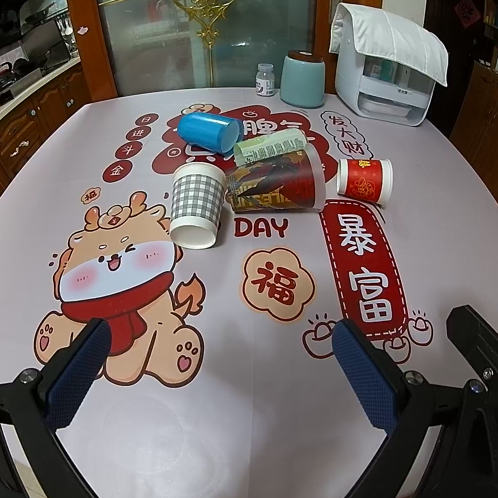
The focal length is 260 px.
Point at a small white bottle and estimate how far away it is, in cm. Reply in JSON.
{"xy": [264, 77], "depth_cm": 56.3}
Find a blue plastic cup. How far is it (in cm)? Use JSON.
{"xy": [214, 133], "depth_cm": 39.1}
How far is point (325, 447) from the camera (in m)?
0.176
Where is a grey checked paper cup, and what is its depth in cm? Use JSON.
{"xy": [200, 185], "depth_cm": 29.3}
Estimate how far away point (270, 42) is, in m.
0.574
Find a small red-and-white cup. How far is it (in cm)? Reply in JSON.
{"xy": [361, 179], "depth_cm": 31.8}
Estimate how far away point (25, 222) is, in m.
0.372
